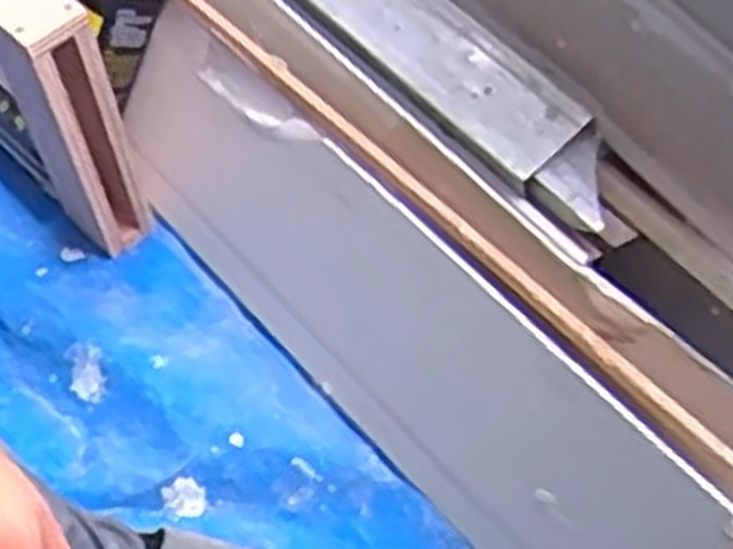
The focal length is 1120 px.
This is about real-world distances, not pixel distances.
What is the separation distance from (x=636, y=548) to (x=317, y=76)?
57.0 cm

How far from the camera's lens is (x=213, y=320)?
1.258m

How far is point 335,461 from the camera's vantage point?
1.148m

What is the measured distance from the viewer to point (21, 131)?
134.0 cm

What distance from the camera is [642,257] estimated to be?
106.8 cm

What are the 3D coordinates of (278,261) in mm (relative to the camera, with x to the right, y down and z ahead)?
(-94, -14, 1225)

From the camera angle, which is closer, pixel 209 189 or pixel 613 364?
pixel 613 364

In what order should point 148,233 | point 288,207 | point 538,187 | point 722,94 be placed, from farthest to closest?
point 148,233
point 288,207
point 538,187
point 722,94

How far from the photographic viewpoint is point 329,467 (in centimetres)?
114.1

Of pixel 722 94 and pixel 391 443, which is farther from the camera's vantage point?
pixel 391 443

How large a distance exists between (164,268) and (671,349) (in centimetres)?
60.6

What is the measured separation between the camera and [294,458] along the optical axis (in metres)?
1.119

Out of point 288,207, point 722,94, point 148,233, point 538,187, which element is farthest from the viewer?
point 148,233

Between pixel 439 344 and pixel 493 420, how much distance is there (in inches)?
3.60

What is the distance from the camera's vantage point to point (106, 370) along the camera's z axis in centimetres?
119.2

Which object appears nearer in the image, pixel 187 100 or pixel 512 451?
pixel 512 451

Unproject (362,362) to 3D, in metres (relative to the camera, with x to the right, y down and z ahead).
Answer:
(-0.003, 0.090, 1.149)

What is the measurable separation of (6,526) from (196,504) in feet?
2.324

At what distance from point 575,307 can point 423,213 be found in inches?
7.11

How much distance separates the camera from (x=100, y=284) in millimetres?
1293

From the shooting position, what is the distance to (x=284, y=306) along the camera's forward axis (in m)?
1.226

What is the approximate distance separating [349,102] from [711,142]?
36.6cm

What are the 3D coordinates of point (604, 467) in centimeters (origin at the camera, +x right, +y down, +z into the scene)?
(20.9, 16.9, 97.4)
